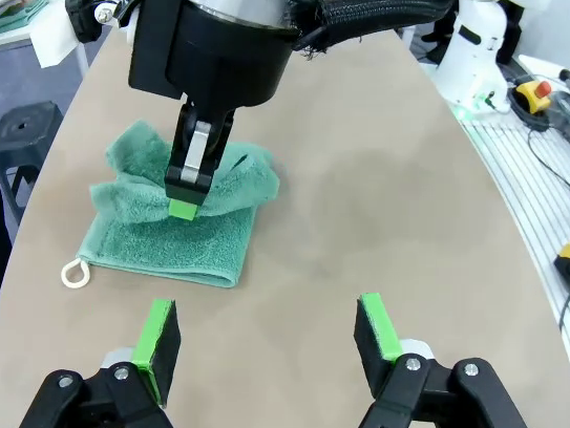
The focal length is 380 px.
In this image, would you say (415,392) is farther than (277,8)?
No

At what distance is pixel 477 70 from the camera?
743 mm

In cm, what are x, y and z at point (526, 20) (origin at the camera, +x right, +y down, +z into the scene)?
(199.0, -155.2, 237.1)

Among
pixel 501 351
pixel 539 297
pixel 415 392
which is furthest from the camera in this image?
pixel 539 297

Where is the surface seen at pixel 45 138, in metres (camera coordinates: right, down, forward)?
(-0.835, -0.262, 1.134)

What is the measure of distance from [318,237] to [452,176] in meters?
0.22

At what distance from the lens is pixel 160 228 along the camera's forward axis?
37.4 cm

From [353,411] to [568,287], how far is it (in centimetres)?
51.8

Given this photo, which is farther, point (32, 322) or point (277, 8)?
point (32, 322)

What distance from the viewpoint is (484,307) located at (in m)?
0.35

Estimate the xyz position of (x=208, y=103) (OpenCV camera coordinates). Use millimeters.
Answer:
(-42, -61, 201)

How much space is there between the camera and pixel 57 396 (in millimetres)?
80

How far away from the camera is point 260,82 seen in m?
0.20

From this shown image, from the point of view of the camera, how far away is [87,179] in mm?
411

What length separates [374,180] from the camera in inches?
17.71

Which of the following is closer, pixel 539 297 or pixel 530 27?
pixel 539 297

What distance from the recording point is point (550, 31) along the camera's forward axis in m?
2.13

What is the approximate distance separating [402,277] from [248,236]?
0.16 m

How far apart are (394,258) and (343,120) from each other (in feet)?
0.73

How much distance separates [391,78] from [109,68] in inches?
18.96

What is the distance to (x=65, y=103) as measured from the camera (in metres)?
1.92

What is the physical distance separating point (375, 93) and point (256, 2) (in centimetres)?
44.5

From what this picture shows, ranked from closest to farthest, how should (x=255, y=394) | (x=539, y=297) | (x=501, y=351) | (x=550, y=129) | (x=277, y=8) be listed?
(x=277, y=8), (x=255, y=394), (x=501, y=351), (x=539, y=297), (x=550, y=129)
